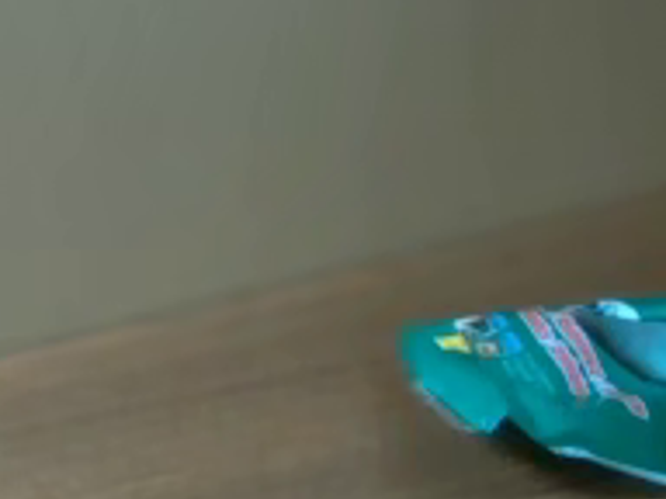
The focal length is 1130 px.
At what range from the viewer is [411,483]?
1.470 feet

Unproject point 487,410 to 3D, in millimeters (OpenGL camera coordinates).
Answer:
(53, -57, -406)

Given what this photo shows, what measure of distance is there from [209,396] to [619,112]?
0.284 meters

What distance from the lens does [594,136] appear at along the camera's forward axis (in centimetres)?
65.4

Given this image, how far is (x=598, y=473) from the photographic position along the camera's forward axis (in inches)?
17.06

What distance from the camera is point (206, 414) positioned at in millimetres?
525

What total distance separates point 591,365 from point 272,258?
0.785 ft

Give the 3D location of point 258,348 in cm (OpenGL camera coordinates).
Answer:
(-3.9, -5.1, -57.5)

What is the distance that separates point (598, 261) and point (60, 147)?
0.286 metres

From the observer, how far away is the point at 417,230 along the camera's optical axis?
653 mm

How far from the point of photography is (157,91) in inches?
23.31

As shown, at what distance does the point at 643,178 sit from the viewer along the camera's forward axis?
669 mm

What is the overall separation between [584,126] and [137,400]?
293mm

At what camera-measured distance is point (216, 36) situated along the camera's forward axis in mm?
588

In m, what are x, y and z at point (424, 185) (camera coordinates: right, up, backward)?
(0.049, 0.035, -0.643)

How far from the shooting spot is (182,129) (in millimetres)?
603

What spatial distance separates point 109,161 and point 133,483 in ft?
0.637
